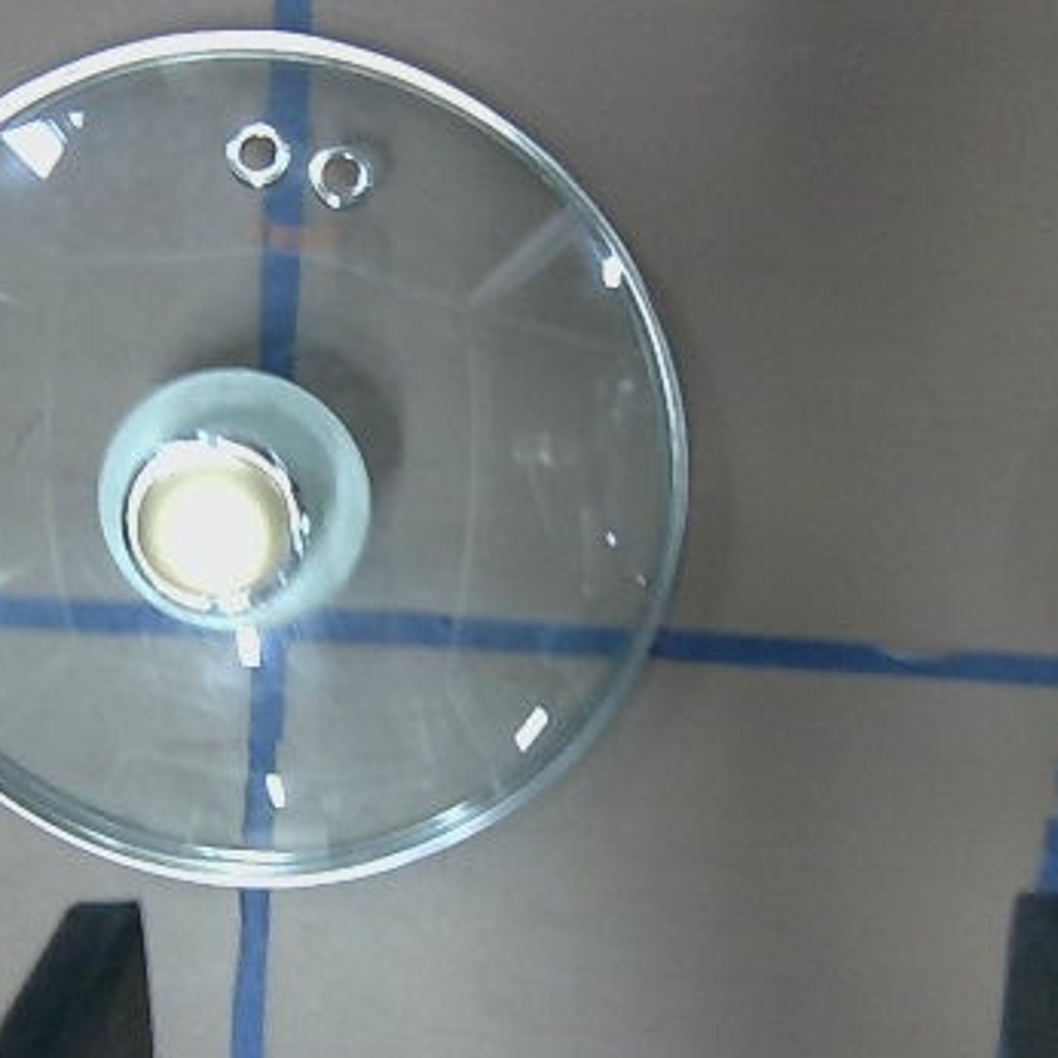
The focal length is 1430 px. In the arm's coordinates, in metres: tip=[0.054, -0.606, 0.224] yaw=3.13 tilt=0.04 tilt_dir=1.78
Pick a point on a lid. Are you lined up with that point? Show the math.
Lid: pixel (463, 524)
Going straight down, the gripper lands at: (524, 520)
Error right in the picture ≈ -0.017 m
Error up in the picture ≈ 0.000 m
Picture right, in the arm's axes = (cos(yaw), sin(yaw)) = (cos(3.13), sin(3.13)) = (-1.000, 0.012)
Picture up, in the arm's axes = (-sin(yaw), cos(yaw)) = (-0.012, -1.000)
Move = error right * picture right + error up * picture up = -0.017 * (-1.000, 0.012) + 0.000 * (-0.012, -1.000) = (0.017, 0.000) m
Goal = tip + move = (0.054, -0.606) + (0.017, 0.000) = (0.071, -0.606) m
Length of the move = sqrt(0.017^2 + 0.000^2) = 0.017 m
Lined up (within 0.02 m)? 0.017 < 0.02, so yes
